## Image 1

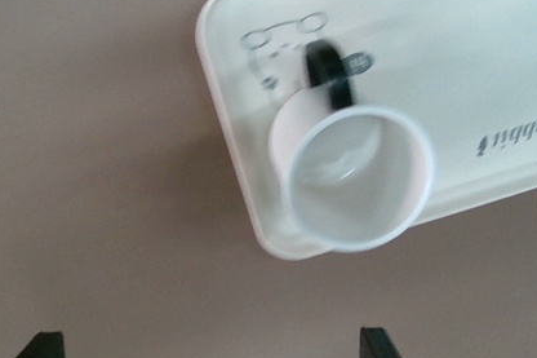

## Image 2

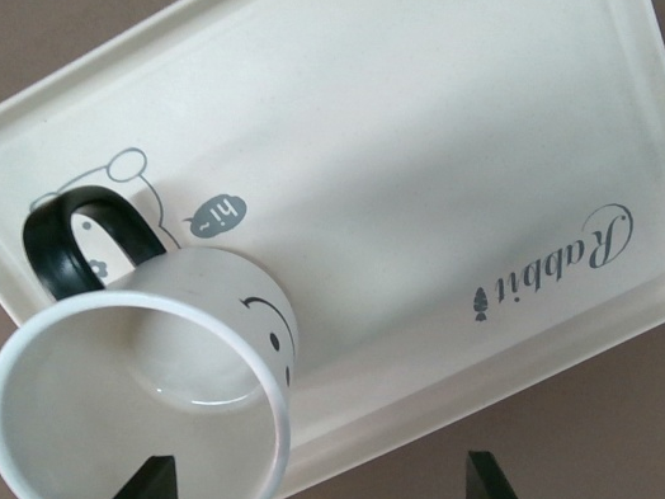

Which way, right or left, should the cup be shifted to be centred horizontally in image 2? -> right
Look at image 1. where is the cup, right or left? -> right
